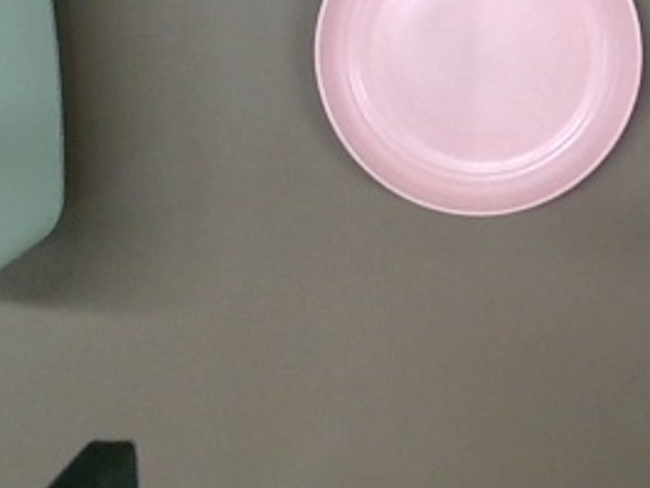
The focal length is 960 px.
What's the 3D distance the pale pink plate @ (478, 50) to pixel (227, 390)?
29.6 cm

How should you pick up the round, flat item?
Grip it gently by the rim, with one finger on each side of the edge, and keep it level as you lift.

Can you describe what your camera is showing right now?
I'm looking at a plain grey-brown surface with a round pink plate at the upper right, its top edge cut off by the frame. Part of a pale green object with a rounded corner shows at the upper left, casting a shadow. A dark tip, probably part of my gripper, pokes in at the bottom left.

